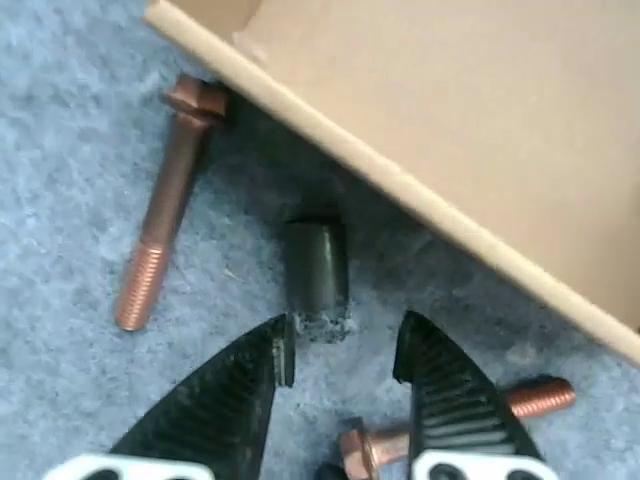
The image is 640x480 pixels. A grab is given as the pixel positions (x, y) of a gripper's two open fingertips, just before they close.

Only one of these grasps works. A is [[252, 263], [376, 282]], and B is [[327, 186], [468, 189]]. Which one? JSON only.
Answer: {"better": "A", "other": "misses"}

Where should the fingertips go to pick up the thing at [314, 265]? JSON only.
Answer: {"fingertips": [[247, 276], [384, 274]]}

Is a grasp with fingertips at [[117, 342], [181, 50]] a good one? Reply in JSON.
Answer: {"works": false, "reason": "blocked"}

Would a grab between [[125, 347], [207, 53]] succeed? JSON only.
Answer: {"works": false, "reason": "blocked"}

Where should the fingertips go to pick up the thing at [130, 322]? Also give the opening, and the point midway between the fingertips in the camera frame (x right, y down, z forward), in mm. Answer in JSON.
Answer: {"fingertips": [[114, 191], [226, 228]], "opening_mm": 33, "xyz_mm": [-47, -9, 131]}

